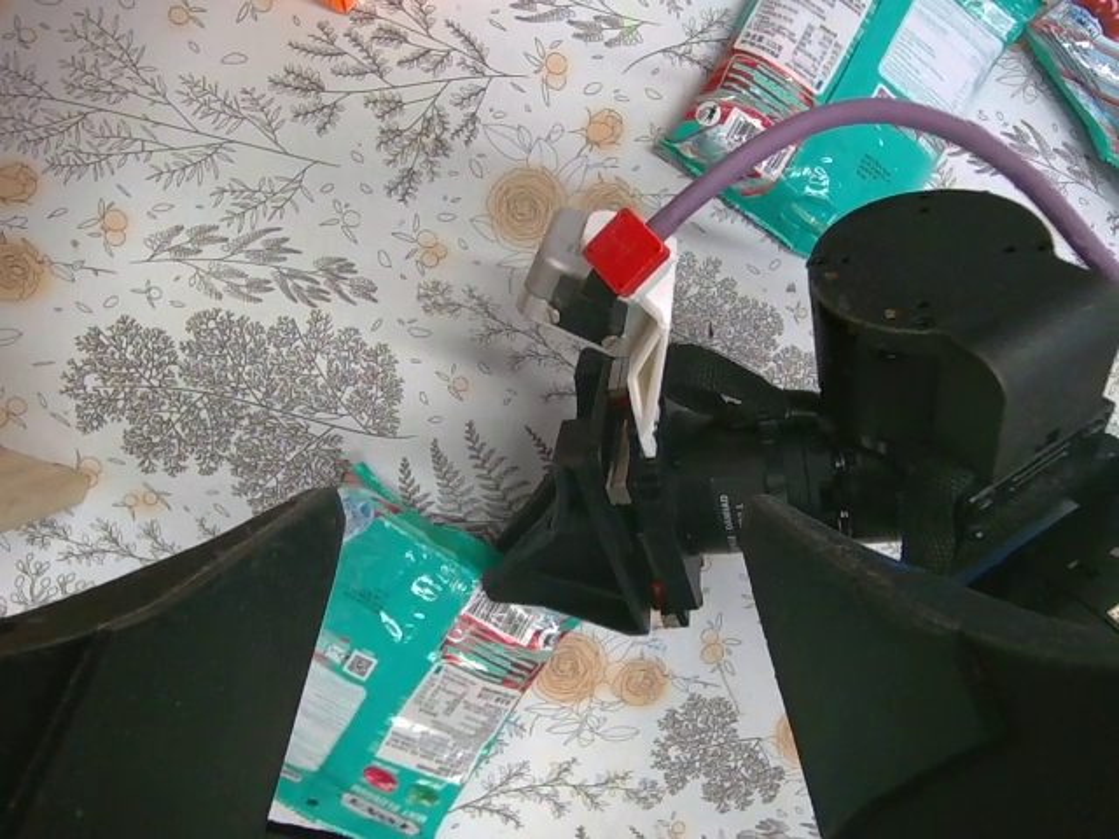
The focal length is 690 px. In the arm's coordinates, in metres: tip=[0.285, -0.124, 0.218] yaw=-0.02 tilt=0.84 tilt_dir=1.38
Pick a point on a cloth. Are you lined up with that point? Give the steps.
Cloth: at (277, 208)
Where the gripper would land if lowered vertically: (469, 442)
Error right in the image ≈ -0.091 m
Error up in the image ≈ 0.112 m
Image right, in the arm's axes = (cos(yaw), sin(yaw)) = (cos(-0.02), sin(-0.02)) = (1.000, -0.020)
Image up, in the arm's axes = (-sin(yaw), cos(yaw)) = (0.020, 1.000)
Move = error right × image right + error up × image up = -0.091 × (1.000, -0.020) + 0.112 × (0.020, 1.000) = (-0.089, 0.114) m
New position = tip + move = (0.285, -0.124) + (-0.089, 0.114) = (0.196, -0.010) m
Length of the move = √((-0.089)² + 0.114²) = 0.145 m
Lined up (within 0.02 m)? 0.145 ≥ 0.02, so no
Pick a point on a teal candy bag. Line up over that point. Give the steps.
Teal candy bag: at (798, 56)
Where the gripper would land if lowered vertically: (469, 442)
Error right in the image ≈ 0.153 m
Error up in the image ≈ 0.187 m
Image right, in the arm's axes = (cos(yaw), sin(yaw)) = (cos(-0.02), sin(-0.02)) = (1.000, -0.020)
Image up, in the arm's axes = (-sin(yaw), cos(yaw)) = (0.020, 1.000)
Move = error right × image right + error up × image up = 0.153 × (1.000, -0.020) + 0.187 × (0.020, 1.000) = (0.157, 0.184) m
New position = tip + move = (0.285, -0.124) + (0.157, 0.184) = (0.442, 0.060) m
Length of the move = √(0.157² + 0.184²) = 0.242 m
Lined up before moving (within 0.02 m)? 0.242 ≥ 0.02, so no
